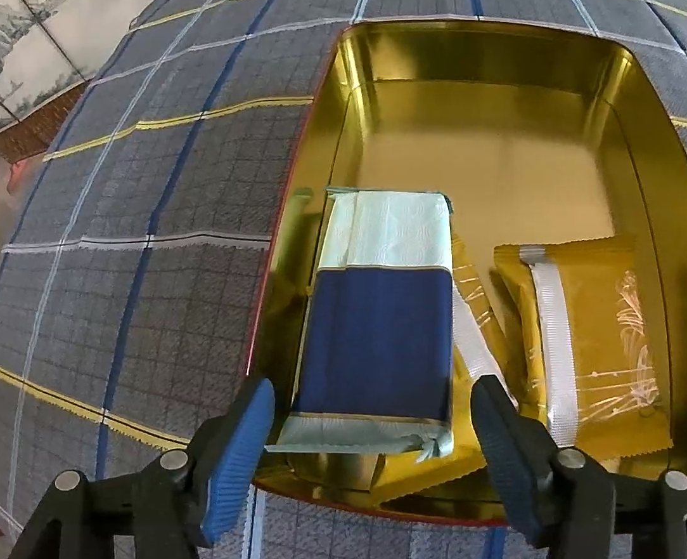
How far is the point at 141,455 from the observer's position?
0.168 meters

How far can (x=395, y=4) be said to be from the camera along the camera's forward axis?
28.1cm

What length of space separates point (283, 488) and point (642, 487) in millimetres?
103

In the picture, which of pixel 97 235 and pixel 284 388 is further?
pixel 97 235

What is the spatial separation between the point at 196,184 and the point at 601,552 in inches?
10.08

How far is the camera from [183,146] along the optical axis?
0.252m

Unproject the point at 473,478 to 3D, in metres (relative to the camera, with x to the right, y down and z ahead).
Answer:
(0.051, 0.080, 0.136)

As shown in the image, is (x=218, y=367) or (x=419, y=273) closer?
(x=419, y=273)

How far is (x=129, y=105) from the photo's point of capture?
0.302 meters

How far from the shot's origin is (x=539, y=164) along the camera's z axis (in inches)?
7.38

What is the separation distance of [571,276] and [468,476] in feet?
0.299

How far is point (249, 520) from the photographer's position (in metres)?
0.147

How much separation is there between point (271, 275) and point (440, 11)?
10.90 inches

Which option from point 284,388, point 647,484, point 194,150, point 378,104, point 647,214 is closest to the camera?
point 647,484

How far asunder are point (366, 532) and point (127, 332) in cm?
16.5

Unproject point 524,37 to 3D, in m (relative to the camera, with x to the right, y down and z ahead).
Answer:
(0.101, -0.140, 0.175)

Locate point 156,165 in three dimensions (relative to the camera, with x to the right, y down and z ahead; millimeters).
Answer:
(-137, -81, 252)

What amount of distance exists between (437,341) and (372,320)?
0.078 ft

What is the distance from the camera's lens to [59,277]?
0.768 feet

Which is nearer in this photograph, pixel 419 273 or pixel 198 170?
pixel 419 273

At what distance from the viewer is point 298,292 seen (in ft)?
0.513

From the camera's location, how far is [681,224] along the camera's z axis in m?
0.126

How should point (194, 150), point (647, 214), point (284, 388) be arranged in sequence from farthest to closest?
point (194, 150), point (647, 214), point (284, 388)
